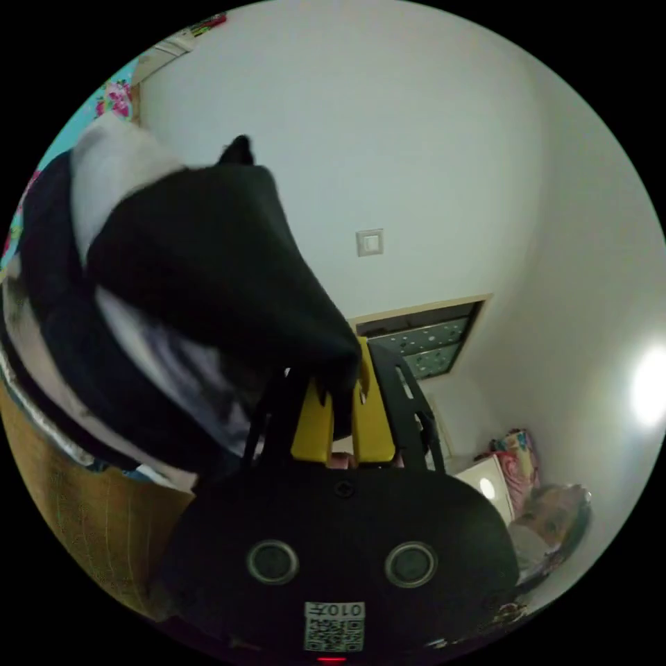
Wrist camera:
Input: How far away from the viewer does pixel 305,250 sit? I need it in m.
Output: 1.53
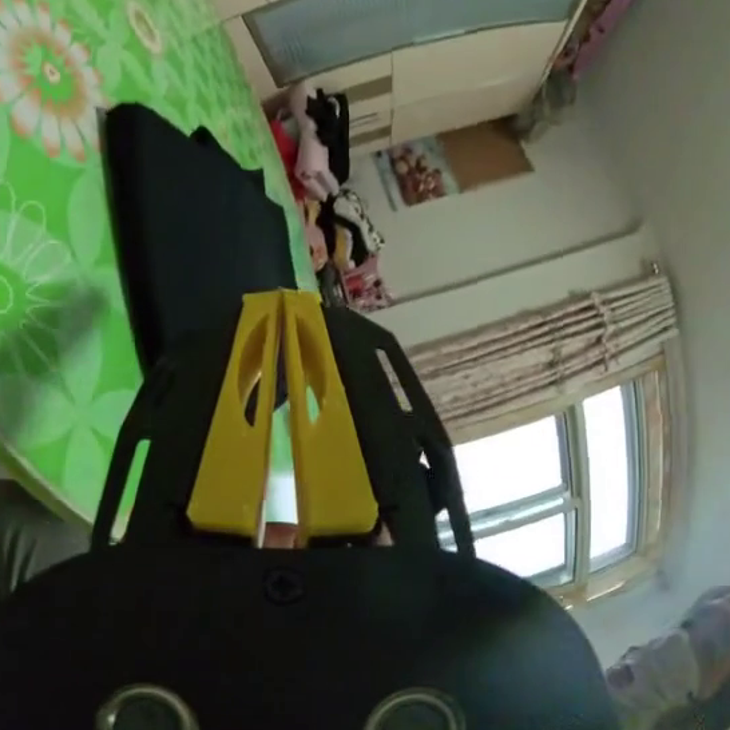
Input: How far away from the viewer does pixel 388,92 sit? I need it in m.
Output: 1.98
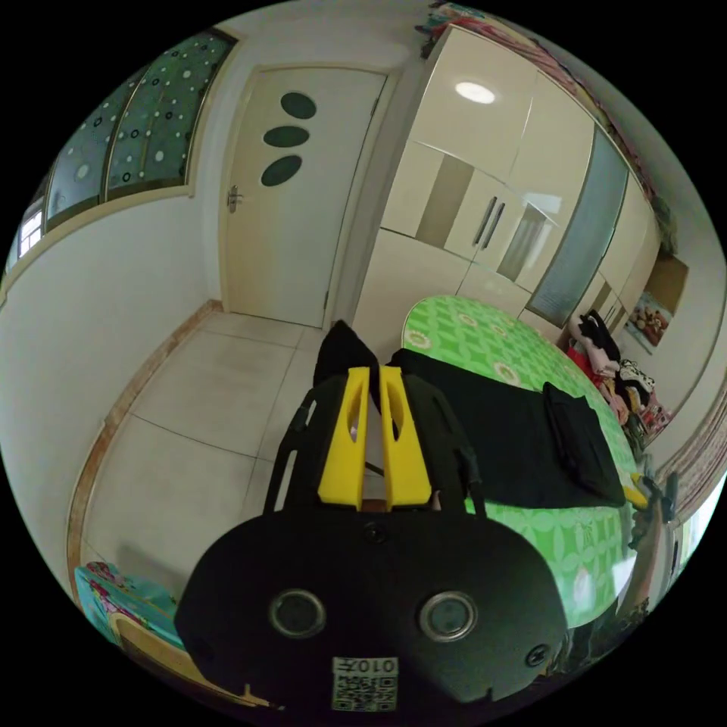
Input: How far away from the viewer does pixel 244,275 sit? I need it in m.
Output: 1.78
